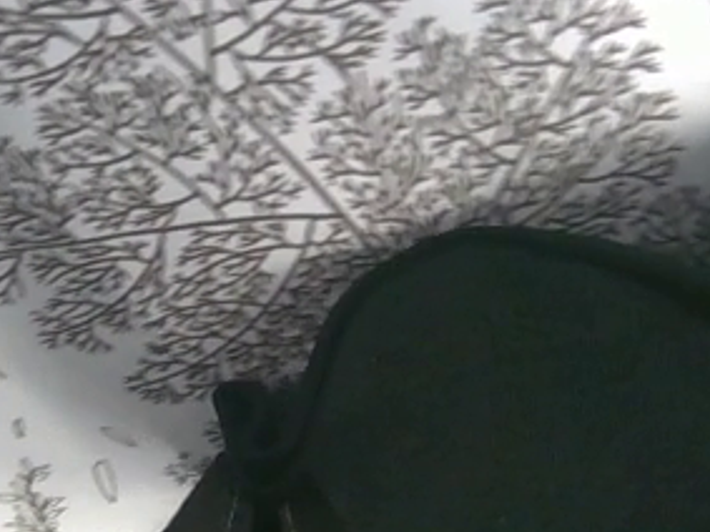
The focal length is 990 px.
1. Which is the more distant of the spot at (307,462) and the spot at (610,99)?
The spot at (307,462).
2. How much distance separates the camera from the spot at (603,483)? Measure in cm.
About 14.7 cm.
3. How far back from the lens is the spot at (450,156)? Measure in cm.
About 12.1 cm.
